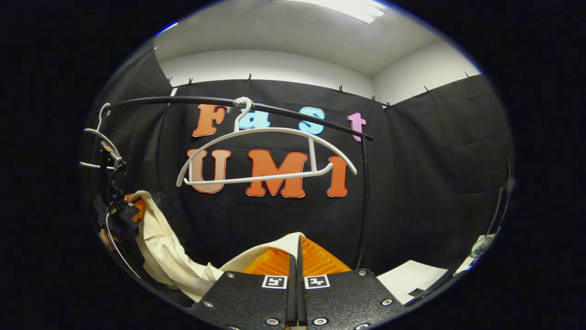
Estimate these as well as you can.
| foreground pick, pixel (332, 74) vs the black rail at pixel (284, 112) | The black rail at pixel (284, 112) |
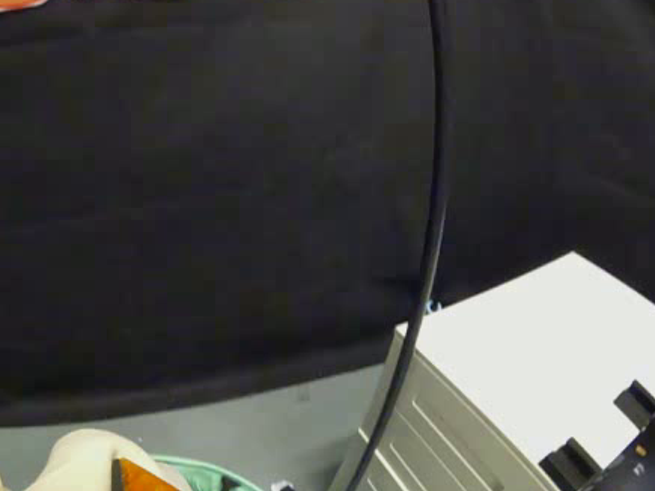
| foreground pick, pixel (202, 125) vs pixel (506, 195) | Pixel (202, 125) |
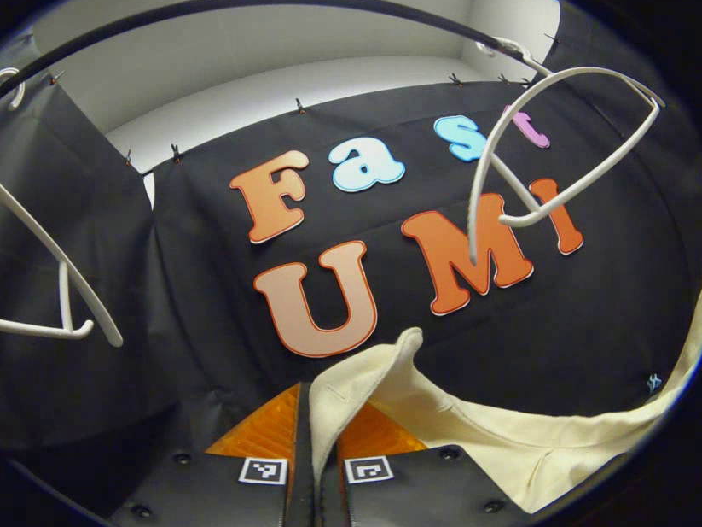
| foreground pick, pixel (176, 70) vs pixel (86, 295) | Pixel (86, 295) |
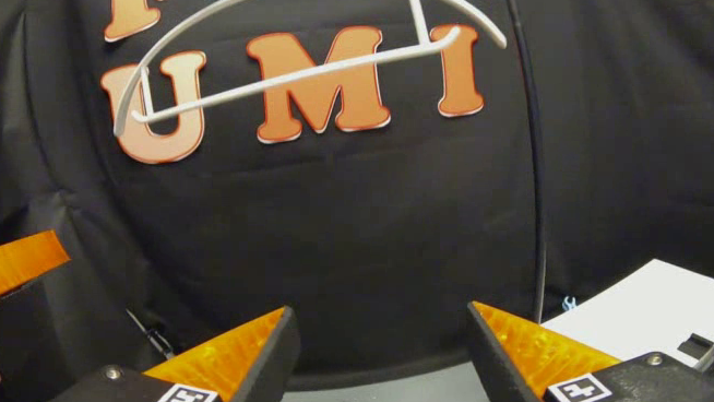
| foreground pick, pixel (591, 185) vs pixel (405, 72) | Pixel (405, 72) |
